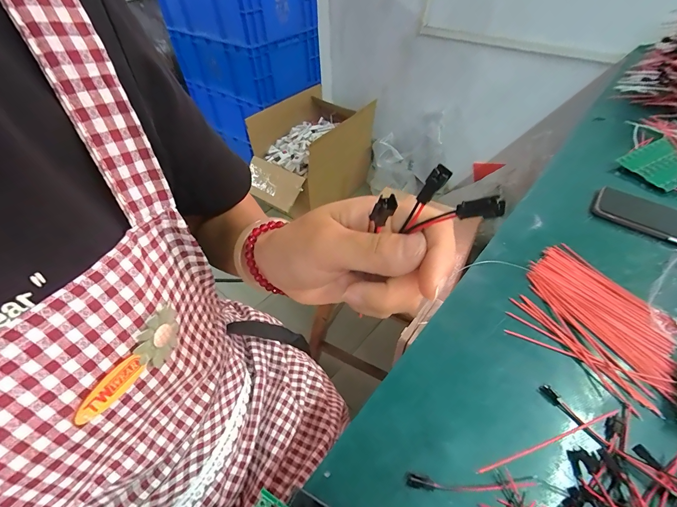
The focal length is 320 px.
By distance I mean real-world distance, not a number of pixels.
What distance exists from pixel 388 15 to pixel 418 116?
1.469 ft

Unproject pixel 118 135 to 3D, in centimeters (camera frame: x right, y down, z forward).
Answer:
(-12.3, -6.6, 17.7)

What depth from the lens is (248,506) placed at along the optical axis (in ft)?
0.99

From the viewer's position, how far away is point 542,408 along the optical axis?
0.29 meters

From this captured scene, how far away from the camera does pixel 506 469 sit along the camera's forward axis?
0.825 feet

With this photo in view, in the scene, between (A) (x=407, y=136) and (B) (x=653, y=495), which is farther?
(A) (x=407, y=136)

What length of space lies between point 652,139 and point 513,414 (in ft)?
1.90

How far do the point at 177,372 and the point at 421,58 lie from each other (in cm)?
159.8

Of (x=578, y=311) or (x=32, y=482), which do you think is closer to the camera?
(x=32, y=482)

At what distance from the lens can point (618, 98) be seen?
64.4cm

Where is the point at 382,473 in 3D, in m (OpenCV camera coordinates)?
(0.035, 0.176, 0.252)

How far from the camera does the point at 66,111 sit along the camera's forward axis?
0.527 feet

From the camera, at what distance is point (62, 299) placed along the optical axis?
0.520 feet

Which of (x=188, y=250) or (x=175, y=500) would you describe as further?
(x=175, y=500)

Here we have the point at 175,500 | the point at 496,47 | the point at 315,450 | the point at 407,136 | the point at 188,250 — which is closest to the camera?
the point at 188,250

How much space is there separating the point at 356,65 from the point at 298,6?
44.0cm

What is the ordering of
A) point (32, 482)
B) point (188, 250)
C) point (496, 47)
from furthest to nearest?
1. point (496, 47)
2. point (188, 250)
3. point (32, 482)

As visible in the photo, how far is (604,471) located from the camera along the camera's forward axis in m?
0.26

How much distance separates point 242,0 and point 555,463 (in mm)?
1454

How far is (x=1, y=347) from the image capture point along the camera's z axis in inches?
5.64

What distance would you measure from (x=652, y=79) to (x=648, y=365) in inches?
25.57

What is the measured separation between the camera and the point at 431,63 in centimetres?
137.5

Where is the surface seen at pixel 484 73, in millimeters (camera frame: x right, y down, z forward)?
(519, -641, 1124)
